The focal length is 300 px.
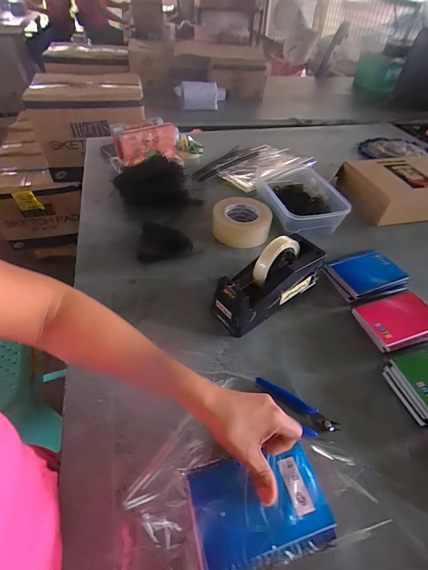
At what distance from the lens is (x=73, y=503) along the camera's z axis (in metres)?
0.334

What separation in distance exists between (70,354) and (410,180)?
0.940 meters

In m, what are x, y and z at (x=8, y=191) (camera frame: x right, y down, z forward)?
(-1.060, -0.481, 1.526)

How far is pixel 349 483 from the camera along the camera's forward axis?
14.10 inches

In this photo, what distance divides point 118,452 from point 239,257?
16.78 inches

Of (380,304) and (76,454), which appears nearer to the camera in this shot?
(76,454)

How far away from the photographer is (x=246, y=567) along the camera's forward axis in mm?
266

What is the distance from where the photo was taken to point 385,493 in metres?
0.360

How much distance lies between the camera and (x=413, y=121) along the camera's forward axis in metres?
2.208

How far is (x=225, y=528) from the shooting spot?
0.915 feet

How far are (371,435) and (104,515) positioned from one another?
348 mm

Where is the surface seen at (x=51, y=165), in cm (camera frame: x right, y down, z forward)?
(-79.8, -59.1, 145.4)

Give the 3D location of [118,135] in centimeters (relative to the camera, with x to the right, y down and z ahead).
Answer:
(-25.9, -41.0, 80.8)

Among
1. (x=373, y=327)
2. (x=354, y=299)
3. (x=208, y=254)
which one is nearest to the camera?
(x=373, y=327)

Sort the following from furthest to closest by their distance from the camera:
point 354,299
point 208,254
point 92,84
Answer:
point 92,84, point 208,254, point 354,299

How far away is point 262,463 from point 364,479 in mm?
163

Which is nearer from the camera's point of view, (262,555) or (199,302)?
(262,555)

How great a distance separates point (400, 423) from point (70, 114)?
1.635m

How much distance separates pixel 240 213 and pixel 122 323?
0.479 metres

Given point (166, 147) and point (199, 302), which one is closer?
point (199, 302)

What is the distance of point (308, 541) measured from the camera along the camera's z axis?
282mm

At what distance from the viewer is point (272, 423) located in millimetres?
305

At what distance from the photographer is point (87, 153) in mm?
1020
